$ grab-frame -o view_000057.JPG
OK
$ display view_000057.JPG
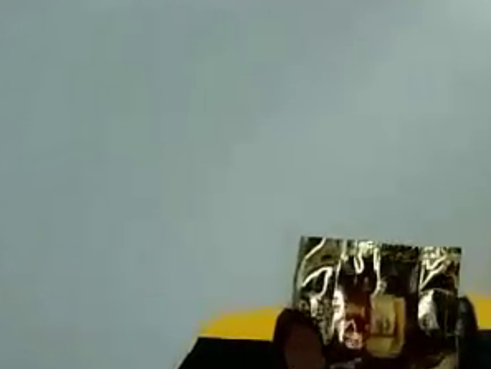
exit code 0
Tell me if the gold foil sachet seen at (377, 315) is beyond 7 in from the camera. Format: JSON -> {"value": false}
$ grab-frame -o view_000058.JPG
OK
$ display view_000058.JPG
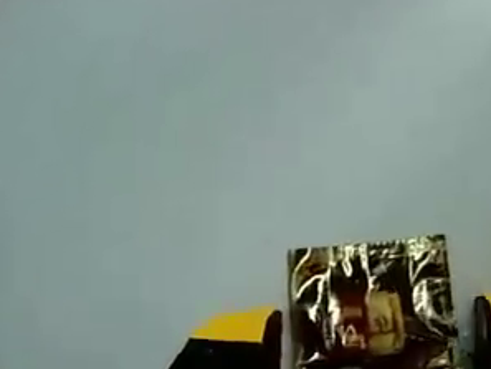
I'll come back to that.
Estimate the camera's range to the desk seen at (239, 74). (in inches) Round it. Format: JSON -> {"value_in": 7}
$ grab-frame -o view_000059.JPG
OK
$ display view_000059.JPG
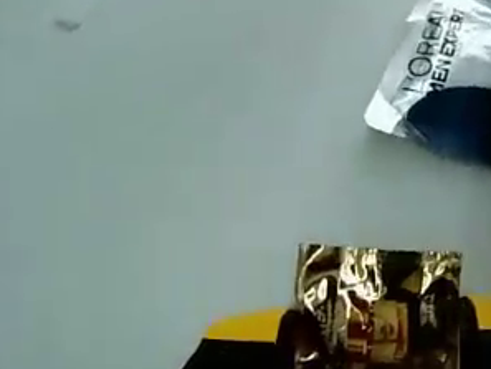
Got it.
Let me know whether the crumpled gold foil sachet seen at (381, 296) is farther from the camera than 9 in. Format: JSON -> {"value": false}
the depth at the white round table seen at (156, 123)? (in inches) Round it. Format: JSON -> {"value_in": 7}
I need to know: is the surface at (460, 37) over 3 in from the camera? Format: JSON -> {"value": true}
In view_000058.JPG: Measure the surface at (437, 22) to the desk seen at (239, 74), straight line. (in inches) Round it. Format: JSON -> {"value_in": 4}
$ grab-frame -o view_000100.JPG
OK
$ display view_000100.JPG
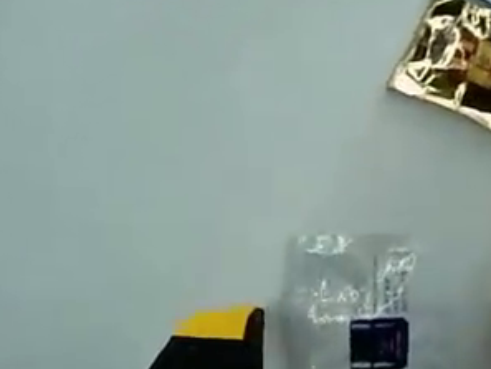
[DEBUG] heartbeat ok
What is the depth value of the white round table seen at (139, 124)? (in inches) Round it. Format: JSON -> {"value_in": 7}
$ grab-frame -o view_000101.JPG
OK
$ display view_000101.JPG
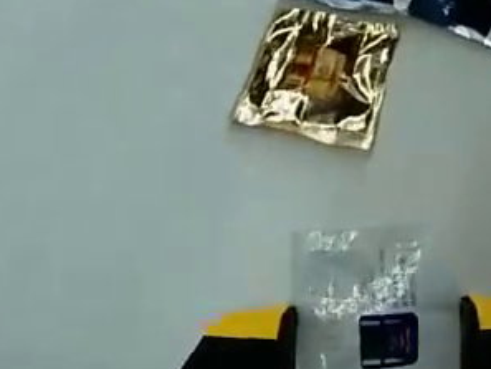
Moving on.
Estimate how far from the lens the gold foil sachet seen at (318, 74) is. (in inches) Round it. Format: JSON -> {"value_in": 6}
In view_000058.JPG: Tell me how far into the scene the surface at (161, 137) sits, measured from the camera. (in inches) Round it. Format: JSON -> {"value_in": 7}
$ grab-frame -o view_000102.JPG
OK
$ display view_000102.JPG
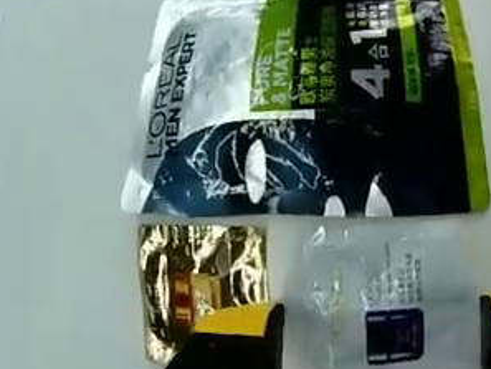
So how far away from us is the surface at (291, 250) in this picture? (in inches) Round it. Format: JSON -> {"value_in": 5}
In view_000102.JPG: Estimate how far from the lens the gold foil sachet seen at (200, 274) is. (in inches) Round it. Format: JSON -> {"value_in": 6}
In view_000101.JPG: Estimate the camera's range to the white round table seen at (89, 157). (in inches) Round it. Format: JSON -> {"value_in": 7}
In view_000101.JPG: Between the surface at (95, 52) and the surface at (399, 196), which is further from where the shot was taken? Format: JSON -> {"value": "surface at (95, 52)"}
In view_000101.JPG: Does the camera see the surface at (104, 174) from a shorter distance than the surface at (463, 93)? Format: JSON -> {"value": false}
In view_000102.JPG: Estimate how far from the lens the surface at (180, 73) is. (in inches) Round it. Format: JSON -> {"value_in": 7}
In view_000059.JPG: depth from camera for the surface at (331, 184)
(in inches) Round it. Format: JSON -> {"value_in": 6}
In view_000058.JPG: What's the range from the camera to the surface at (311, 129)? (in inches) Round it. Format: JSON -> {"value_in": 6}
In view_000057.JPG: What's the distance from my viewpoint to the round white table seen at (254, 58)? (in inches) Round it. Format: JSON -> {"value_in": 7}
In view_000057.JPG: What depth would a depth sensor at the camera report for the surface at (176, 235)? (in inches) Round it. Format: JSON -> {"value_in": 6}
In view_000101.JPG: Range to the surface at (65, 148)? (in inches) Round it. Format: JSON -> {"value_in": 8}
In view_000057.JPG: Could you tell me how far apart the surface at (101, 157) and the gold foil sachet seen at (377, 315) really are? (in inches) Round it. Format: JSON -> {"value_in": 6}
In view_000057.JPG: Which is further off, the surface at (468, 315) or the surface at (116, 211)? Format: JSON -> {"value": "surface at (116, 211)"}
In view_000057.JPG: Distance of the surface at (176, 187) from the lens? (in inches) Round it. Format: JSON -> {"value_in": 7}
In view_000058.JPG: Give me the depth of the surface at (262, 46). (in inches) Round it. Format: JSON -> {"value_in": 7}
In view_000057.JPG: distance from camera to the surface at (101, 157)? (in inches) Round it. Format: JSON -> {"value_in": 8}
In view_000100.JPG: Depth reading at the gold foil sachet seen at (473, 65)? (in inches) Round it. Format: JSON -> {"value_in": 5}
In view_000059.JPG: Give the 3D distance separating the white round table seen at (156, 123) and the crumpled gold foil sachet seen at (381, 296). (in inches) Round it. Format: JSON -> {"value_in": 6}
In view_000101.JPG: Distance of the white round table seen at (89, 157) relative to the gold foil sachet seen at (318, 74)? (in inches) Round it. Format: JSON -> {"value_in": 5}
